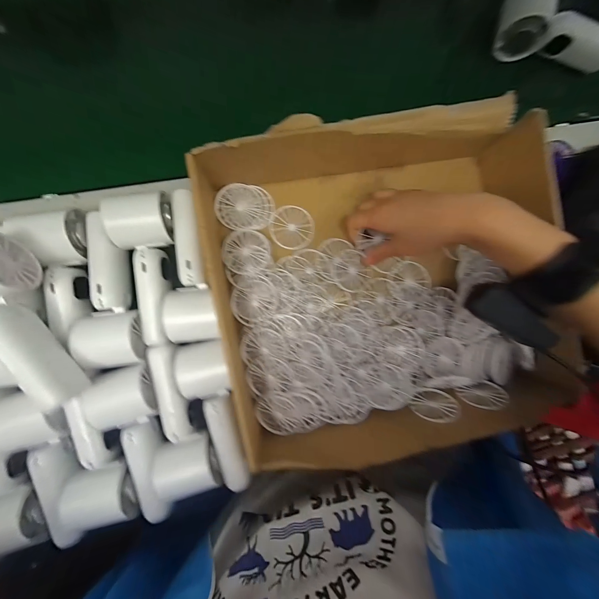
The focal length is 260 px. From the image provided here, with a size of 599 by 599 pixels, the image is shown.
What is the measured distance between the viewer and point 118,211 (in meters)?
0.253

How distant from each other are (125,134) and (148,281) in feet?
2.233

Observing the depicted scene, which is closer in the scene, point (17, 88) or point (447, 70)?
point (17, 88)

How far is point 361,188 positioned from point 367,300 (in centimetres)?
14.2

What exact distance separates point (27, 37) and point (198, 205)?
669mm

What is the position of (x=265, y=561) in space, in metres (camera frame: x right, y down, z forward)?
(-0.029, 0.223, 0.217)

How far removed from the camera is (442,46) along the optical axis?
2.086ft

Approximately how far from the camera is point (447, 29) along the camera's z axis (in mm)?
615

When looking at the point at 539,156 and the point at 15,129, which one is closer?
the point at 539,156

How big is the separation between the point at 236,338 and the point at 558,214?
35.1 centimetres

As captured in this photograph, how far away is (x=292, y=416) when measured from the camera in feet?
0.939

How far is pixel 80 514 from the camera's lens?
0.814 ft

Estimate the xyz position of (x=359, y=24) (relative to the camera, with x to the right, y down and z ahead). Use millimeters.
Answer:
(117, -533, 495)

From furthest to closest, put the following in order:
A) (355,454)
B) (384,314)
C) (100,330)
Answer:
(384,314), (355,454), (100,330)

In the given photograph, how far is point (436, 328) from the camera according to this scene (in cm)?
31.1

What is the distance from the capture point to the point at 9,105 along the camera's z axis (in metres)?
0.483

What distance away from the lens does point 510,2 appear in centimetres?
30.5

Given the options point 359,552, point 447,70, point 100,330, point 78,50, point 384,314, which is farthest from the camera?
point 447,70

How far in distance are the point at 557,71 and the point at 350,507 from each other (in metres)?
0.641

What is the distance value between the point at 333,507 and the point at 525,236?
28.6cm

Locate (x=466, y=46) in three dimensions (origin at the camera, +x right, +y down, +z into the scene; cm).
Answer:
(39.9, -60.4, 61.1)

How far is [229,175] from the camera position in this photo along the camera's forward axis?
266mm
